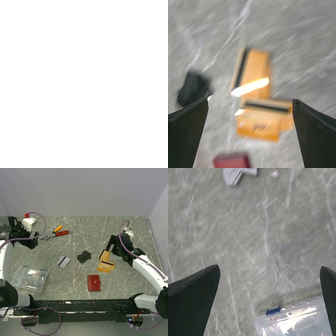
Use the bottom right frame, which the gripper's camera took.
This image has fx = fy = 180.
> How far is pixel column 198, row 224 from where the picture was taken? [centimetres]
about 39 centimetres
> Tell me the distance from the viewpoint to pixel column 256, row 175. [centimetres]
about 35 centimetres
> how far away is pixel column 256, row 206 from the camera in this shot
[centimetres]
about 35 centimetres
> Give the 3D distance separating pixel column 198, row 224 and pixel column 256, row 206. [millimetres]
about 129 millimetres
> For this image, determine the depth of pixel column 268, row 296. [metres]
about 0.37 metres
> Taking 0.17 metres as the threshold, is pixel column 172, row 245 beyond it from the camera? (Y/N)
Y
